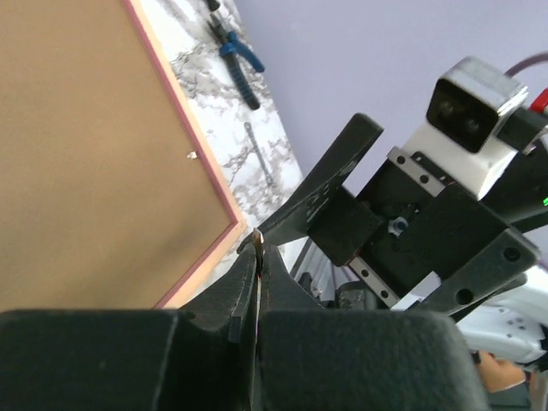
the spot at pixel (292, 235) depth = 24.5 cm
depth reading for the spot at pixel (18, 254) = 21.8 cm
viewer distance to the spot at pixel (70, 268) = 24.4 cm
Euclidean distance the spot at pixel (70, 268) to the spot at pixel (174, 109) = 21.2 cm
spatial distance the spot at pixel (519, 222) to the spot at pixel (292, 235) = 18.1 cm
